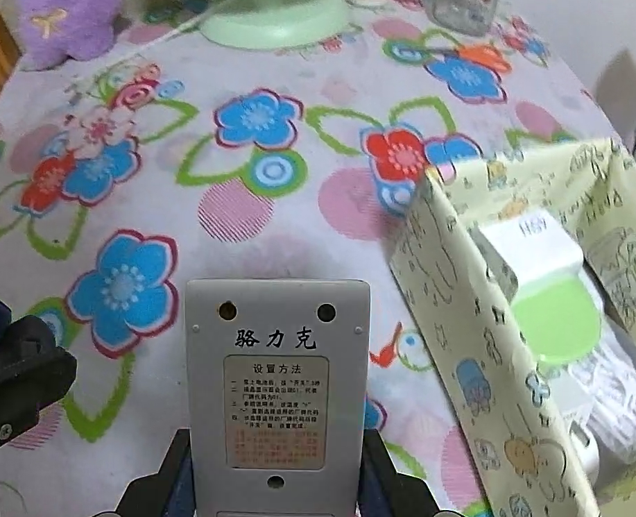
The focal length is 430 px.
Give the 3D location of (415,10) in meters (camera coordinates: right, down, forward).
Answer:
(0.132, -0.327, 0.480)

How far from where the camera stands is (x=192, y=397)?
0.316 ft

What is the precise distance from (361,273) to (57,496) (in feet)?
0.792

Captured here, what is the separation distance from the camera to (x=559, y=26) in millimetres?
582

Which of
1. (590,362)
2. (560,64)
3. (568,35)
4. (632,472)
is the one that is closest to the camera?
(632,472)

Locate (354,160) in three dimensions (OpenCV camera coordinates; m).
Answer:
(0.029, -0.077, 0.328)

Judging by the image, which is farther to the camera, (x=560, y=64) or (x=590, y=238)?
(x=560, y=64)

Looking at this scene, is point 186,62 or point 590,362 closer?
point 590,362

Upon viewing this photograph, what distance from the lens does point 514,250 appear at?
22.1cm

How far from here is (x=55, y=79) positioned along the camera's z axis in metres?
0.413

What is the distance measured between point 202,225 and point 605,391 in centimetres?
28.9

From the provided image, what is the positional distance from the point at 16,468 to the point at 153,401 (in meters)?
0.111

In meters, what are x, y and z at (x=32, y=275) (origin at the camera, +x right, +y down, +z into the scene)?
(-0.216, 0.005, 0.273)

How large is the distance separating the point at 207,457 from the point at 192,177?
10.22 inches

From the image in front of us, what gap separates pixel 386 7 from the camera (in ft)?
1.576

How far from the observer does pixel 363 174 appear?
0.321m

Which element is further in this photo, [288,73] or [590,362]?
[288,73]

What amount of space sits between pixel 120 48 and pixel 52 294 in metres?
0.334

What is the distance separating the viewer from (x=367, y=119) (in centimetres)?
35.5

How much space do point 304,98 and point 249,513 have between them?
0.346m

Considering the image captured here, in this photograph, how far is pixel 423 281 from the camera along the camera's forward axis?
0.737 ft

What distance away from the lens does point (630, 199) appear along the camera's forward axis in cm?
21.4

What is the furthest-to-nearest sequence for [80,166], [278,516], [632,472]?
[80,166] → [632,472] → [278,516]
